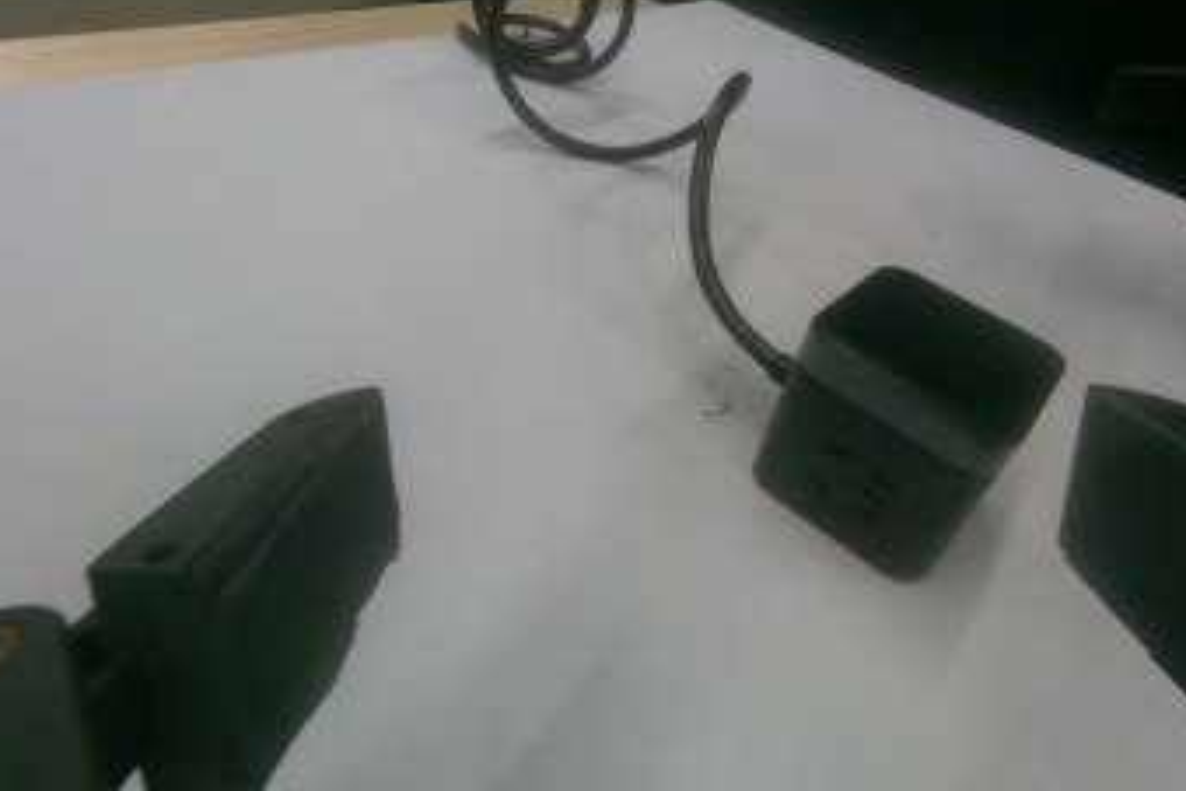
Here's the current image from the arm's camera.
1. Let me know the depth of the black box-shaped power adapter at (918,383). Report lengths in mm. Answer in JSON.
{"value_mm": 186}
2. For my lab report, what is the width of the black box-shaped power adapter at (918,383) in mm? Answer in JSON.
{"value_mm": 57}
